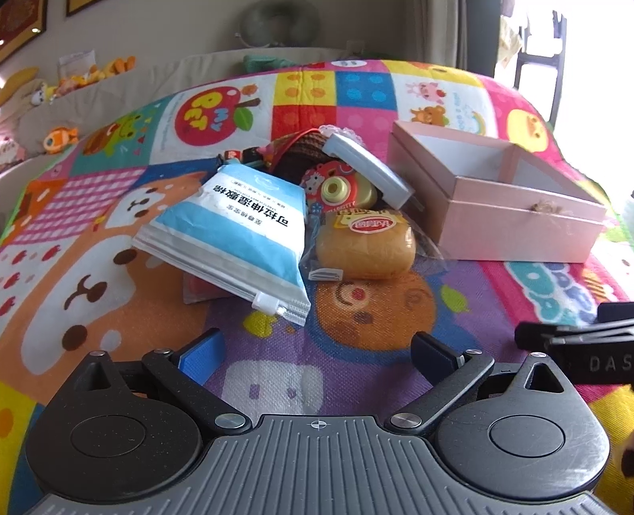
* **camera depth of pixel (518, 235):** 0.206 meters
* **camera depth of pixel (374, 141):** 0.431 meters
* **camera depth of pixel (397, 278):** 0.204 meters
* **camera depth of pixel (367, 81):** 0.444 meters
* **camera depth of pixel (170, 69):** 0.914 meters
